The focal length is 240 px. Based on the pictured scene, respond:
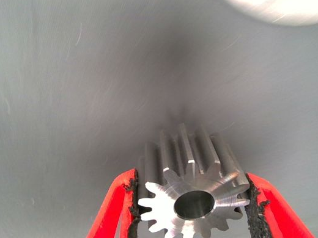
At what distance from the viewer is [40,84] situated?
0.12 m

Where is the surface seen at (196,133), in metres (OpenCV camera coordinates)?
(0.016, 0.006, 0.099)

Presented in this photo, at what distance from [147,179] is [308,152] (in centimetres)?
12.7

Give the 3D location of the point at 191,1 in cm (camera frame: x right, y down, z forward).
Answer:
(1.5, -5.5, 11.1)

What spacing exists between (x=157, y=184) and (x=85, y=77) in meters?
0.07

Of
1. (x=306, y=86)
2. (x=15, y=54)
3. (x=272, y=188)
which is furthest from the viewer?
(x=306, y=86)

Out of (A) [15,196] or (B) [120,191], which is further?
(A) [15,196]

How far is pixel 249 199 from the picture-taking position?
8.3cm

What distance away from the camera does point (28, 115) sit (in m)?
0.12

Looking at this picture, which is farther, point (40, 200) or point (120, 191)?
point (40, 200)

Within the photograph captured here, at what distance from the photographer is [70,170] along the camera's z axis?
137 millimetres

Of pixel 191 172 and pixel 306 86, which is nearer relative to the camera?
pixel 191 172

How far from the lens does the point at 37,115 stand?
0.403ft

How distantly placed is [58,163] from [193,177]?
8.8 cm

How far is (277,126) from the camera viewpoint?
143 millimetres

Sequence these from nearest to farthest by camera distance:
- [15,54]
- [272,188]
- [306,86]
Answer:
[272,188] → [15,54] → [306,86]

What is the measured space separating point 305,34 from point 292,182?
0.10m

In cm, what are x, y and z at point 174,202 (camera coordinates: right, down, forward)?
(0.6, 2.9, 8.3)

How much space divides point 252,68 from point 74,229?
5.84 inches

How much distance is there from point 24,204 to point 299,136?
0.17m

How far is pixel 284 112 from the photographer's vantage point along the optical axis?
5.49 inches

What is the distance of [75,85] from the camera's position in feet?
0.39

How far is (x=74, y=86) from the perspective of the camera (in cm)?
11.9
